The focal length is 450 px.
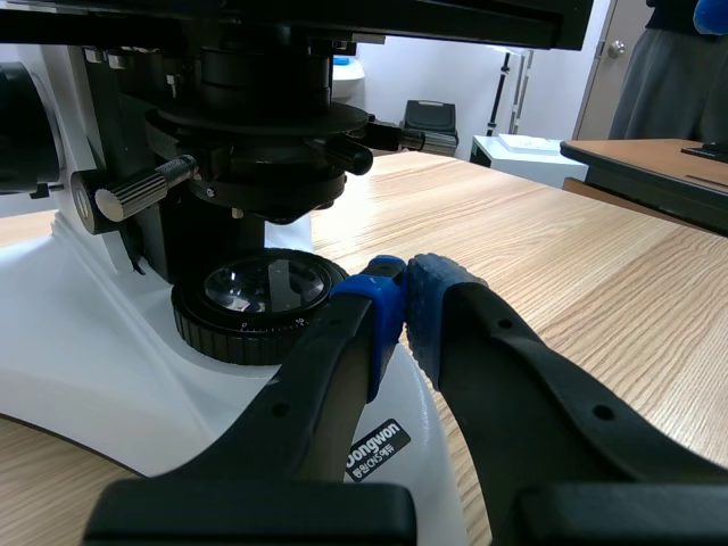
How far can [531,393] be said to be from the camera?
0.245 ft

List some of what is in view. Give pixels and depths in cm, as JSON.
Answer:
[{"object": "diaphragm", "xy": [265, 158], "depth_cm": 12.9}]

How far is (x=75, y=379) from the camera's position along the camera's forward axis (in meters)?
0.159

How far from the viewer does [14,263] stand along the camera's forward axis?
0.209m

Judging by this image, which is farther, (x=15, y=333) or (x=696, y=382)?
(x=696, y=382)

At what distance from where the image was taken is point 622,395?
255 millimetres

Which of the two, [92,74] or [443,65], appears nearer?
[92,74]

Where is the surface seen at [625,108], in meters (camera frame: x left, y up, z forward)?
(-0.756, 0.508, 1.303)

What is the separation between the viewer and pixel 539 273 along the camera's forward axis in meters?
0.385

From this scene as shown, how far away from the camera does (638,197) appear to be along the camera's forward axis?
0.814 m

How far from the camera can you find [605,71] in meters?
2.279

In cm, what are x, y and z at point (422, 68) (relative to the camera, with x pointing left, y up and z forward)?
(-25.1, 98.0, 205.2)

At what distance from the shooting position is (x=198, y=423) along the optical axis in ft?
0.445

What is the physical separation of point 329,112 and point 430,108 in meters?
2.100

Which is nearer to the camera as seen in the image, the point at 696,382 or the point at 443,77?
the point at 696,382

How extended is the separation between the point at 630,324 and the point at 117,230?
33.0 cm

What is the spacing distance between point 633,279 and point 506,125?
2274 millimetres

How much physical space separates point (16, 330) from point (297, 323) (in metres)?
0.124
